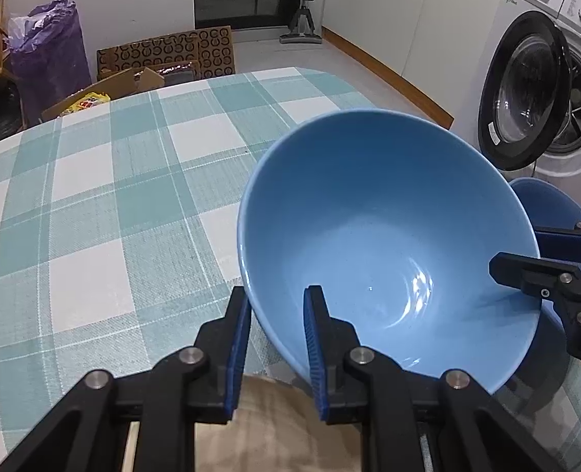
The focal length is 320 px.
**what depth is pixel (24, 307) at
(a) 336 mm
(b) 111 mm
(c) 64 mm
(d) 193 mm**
d

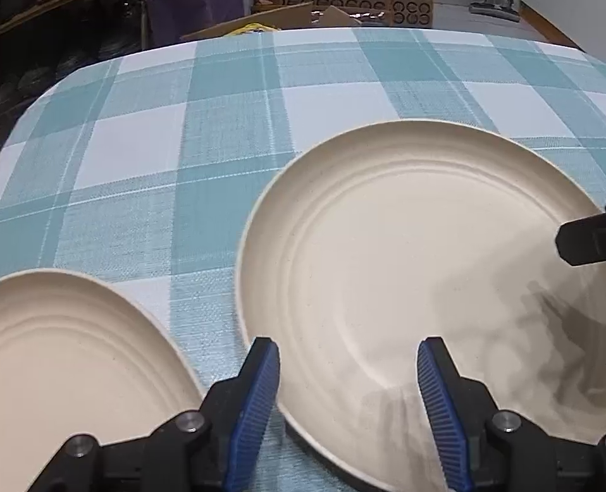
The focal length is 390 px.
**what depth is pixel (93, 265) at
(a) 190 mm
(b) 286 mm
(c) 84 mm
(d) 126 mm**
a

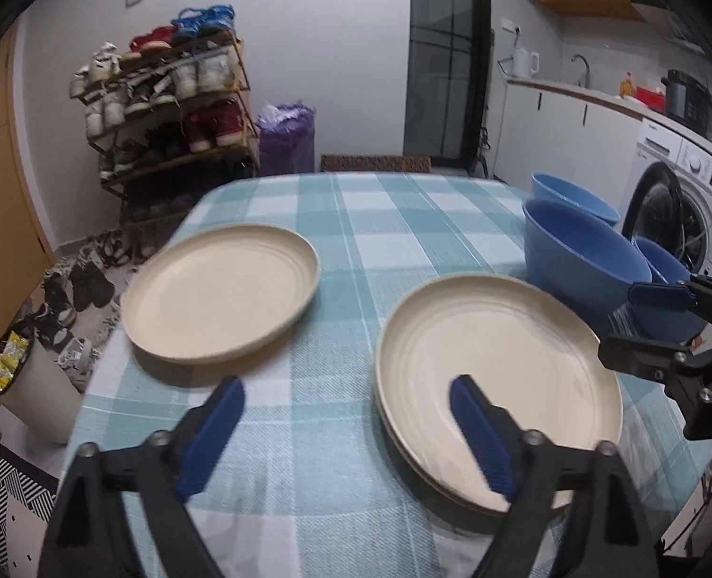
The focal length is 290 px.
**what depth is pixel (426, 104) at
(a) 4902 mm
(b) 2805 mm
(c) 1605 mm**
c

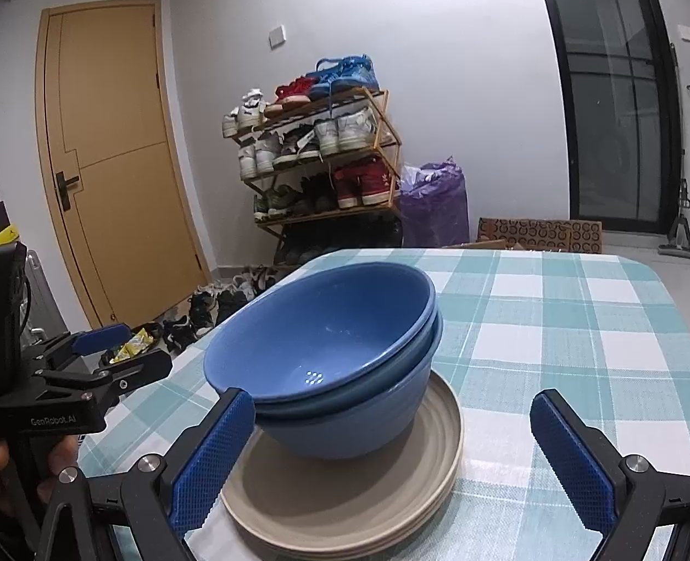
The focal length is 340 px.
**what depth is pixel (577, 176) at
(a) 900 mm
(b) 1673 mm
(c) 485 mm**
b

